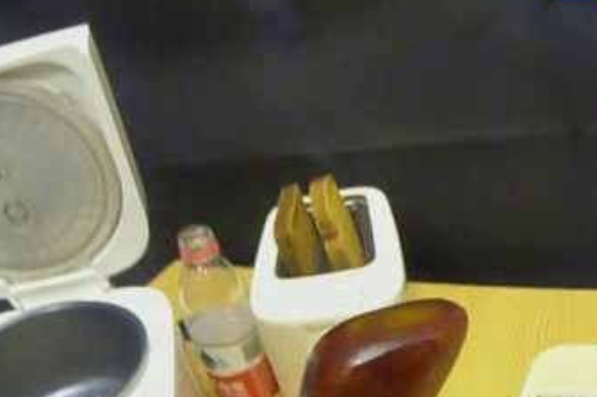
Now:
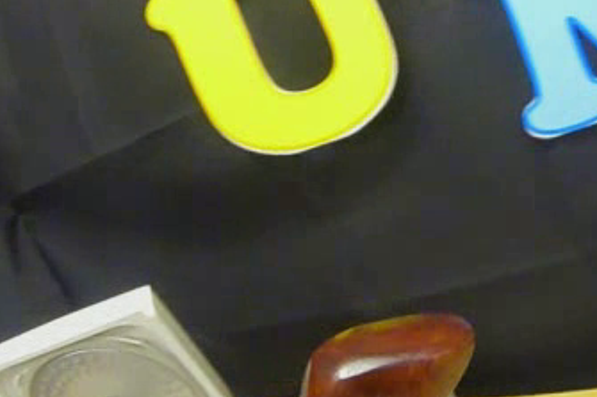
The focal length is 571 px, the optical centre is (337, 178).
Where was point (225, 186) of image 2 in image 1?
out of view
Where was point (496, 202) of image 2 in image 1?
[484, 56]
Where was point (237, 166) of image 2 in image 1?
out of view
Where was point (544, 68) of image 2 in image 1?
out of view
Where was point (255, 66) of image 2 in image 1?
out of view
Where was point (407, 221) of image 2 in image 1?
[381, 63]
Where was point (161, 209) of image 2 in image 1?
[113, 21]
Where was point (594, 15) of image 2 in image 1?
out of view
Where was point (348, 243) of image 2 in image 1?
[309, 79]
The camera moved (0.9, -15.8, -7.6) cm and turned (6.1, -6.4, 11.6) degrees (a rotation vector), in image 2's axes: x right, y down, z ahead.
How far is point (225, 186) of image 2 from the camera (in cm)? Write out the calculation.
Match in image 1: out of view, so can't triangulate
Depth by eye ≈ 78.5 cm
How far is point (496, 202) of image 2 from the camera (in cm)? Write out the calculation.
Match in image 1: (484, 56)
Lens distortion: too large to triangulate
Depth by eye ≈ 67.5 cm
